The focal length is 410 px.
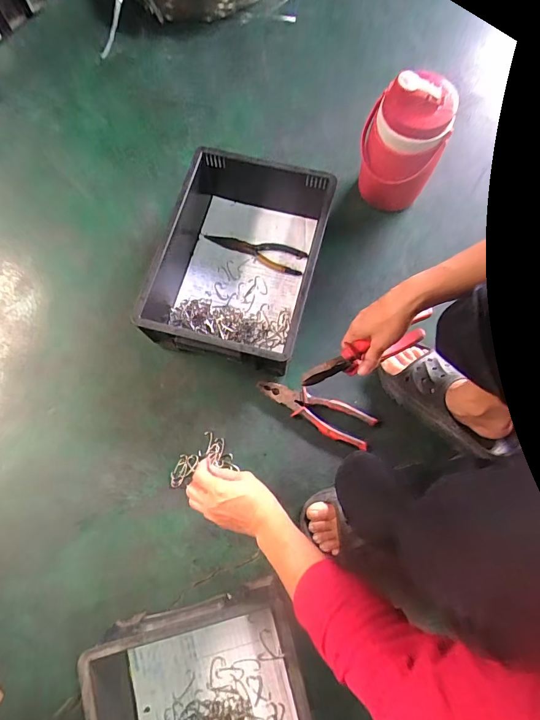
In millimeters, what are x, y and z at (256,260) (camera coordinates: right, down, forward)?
(-25, -184, 753)

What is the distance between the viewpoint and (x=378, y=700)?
29.2 cm

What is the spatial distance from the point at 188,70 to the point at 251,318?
1.972ft

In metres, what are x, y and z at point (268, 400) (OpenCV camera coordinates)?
(-0.003, 0.067, 0.680)

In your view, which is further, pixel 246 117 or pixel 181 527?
pixel 246 117

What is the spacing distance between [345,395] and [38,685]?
0.617 meters

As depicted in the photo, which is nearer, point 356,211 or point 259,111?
point 356,211

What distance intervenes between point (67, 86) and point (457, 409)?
3.313 ft

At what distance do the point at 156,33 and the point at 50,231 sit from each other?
520 mm

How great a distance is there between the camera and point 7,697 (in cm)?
56.8

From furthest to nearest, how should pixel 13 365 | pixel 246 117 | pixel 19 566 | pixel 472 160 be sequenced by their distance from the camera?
pixel 246 117, pixel 472 160, pixel 13 365, pixel 19 566

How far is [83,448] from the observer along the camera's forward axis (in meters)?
0.665

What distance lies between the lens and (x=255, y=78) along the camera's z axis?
92.2cm

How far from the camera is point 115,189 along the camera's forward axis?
795mm

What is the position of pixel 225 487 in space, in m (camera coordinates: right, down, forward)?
(-0.055, 0.156, 0.501)

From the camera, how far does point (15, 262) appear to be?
0.752 m

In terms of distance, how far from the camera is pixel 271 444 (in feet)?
2.182

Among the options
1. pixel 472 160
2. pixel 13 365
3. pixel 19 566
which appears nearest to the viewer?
pixel 19 566

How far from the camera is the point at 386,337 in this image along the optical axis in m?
0.475

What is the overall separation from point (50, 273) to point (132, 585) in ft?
1.801

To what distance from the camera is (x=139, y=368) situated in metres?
0.698

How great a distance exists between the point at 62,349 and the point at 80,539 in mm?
316
